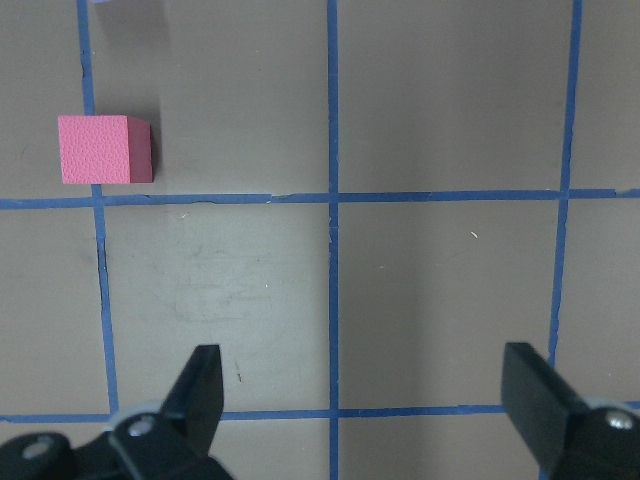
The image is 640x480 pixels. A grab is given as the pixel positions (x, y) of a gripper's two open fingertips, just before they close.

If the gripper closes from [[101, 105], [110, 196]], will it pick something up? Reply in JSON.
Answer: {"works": true}

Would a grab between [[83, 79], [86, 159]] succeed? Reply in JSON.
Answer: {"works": false, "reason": "finger_hits_object"}

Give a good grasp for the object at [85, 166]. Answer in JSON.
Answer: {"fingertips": [[93, 194], [125, 105]]}

